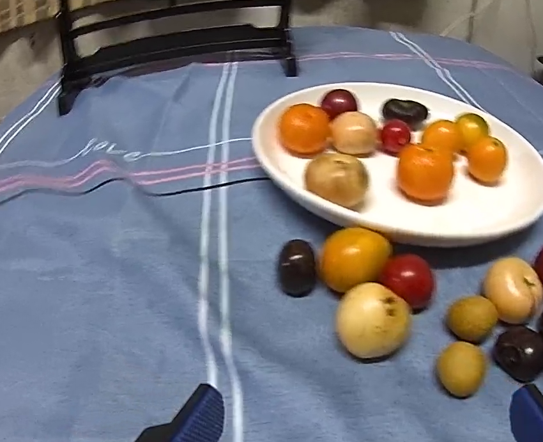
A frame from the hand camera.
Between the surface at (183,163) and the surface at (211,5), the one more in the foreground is the surface at (183,163).
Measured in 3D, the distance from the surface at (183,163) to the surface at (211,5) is 31.9 cm.
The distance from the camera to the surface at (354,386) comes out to 17.6 cm.
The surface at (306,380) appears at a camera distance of 18.0 cm.
